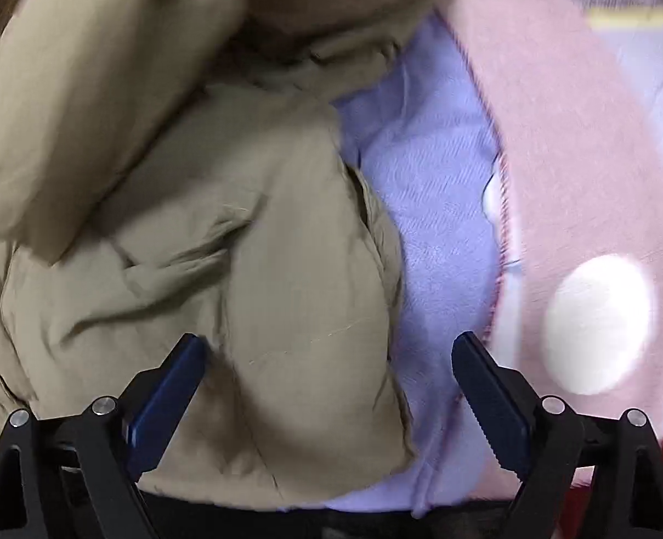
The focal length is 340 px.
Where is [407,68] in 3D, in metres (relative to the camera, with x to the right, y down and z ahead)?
(0.042, -0.109, 0.159)

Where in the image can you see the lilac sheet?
(438, 226)

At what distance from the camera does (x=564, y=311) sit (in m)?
0.15

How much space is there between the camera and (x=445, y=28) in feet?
0.51

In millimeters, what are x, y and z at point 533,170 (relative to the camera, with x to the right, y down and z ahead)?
(108, -50, 152)

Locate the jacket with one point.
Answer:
(197, 243)

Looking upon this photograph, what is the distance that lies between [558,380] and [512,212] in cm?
9.6

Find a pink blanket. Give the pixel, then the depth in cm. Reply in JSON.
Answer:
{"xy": [574, 149], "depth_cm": 14.5}

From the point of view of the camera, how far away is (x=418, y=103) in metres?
0.16

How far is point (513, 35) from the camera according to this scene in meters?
0.15

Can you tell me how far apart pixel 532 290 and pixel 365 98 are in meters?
0.13

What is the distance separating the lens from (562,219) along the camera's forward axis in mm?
149

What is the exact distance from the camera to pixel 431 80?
15.8cm

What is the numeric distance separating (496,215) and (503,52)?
10.0 cm

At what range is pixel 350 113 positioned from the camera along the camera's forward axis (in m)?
0.17

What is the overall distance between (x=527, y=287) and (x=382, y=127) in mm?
113

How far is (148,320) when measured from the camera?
127 mm
